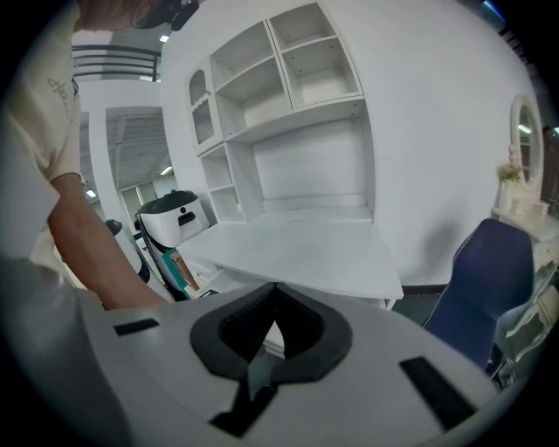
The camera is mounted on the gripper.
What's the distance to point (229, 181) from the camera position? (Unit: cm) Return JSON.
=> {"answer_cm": 105.5}
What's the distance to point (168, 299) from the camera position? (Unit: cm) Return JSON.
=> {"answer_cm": 80.0}
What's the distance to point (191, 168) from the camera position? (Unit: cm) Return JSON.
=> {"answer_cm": 128.5}
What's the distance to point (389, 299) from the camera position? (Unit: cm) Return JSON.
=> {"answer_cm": 23.7}
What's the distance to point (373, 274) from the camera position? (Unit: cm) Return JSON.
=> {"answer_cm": 28.0}
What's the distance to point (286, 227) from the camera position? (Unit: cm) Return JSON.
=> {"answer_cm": 66.4}
